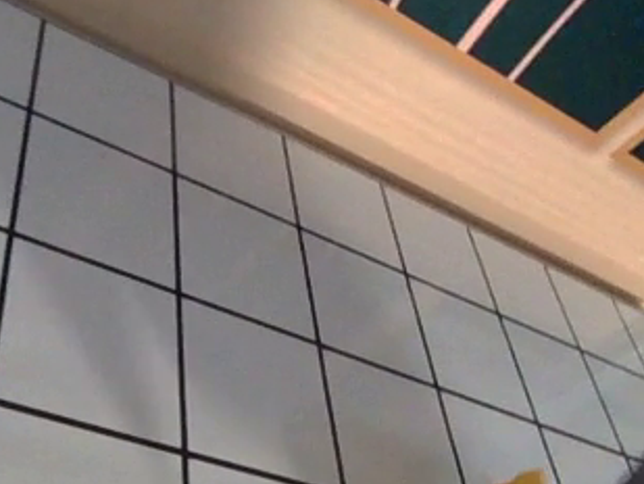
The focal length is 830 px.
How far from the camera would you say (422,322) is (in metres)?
0.60

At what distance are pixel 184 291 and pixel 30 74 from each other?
0.17m

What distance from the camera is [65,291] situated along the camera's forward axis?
401mm

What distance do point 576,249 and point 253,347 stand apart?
0.48 metres

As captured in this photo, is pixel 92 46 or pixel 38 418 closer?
pixel 38 418

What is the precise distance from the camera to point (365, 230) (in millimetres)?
631

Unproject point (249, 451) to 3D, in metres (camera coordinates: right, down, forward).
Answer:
(-0.037, 0.106, 0.414)

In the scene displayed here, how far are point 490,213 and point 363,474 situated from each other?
384mm

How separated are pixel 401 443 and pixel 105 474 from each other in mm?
206

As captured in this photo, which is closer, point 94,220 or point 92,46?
point 94,220

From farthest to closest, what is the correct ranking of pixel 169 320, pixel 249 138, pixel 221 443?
pixel 249 138, pixel 169 320, pixel 221 443

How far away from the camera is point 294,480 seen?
422mm

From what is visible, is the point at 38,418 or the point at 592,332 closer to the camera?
the point at 38,418

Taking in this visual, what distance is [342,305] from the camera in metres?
0.55

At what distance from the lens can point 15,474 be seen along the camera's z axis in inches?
12.67

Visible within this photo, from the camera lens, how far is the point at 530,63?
2.247ft

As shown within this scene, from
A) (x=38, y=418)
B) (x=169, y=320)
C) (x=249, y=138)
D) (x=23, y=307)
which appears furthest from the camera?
(x=249, y=138)

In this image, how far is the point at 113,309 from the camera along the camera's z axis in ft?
1.36

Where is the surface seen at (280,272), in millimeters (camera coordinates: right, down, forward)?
(-27, 20, 527)

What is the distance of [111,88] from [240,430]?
249mm

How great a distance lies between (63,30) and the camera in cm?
54.1

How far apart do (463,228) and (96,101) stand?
1.160ft

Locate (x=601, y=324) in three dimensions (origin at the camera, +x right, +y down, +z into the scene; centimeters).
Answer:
(25.2, 7.6, 79.8)
